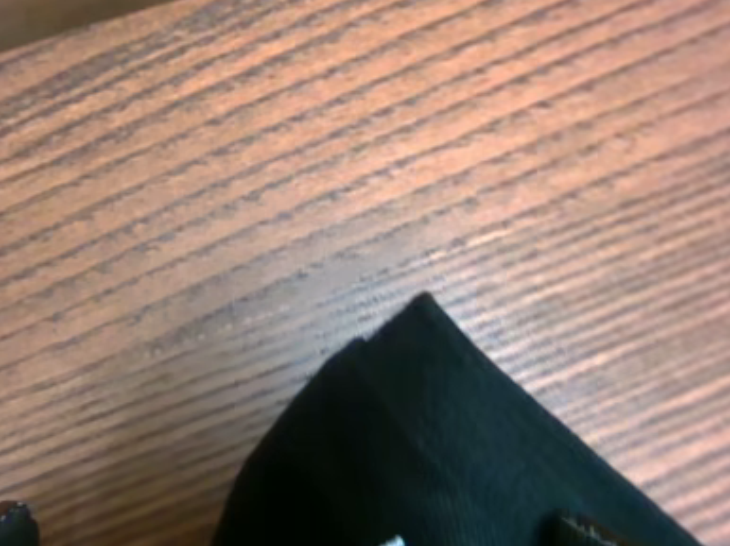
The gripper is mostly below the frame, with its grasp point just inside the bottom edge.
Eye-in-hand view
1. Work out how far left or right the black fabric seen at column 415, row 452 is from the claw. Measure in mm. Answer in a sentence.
The lateral move that lines the hand up with the black fabric seen at column 415, row 452 is 19 millimetres right.
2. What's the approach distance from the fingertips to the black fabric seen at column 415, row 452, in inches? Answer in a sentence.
Along where the gripper points, the separation between its tips and the black fabric seen at column 415, row 452 is 0.3 inches.
